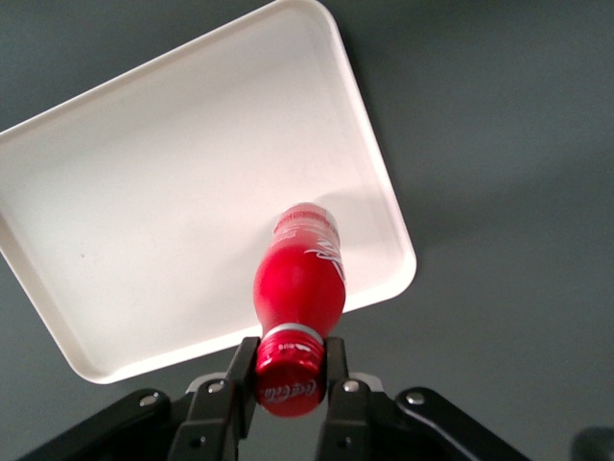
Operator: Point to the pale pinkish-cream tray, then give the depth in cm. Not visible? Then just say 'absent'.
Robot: 144,192, 33 cm
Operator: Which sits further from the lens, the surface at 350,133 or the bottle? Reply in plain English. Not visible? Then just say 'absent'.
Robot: That's the surface at 350,133.
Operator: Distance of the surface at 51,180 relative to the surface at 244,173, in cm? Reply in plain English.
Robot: 18 cm or so.
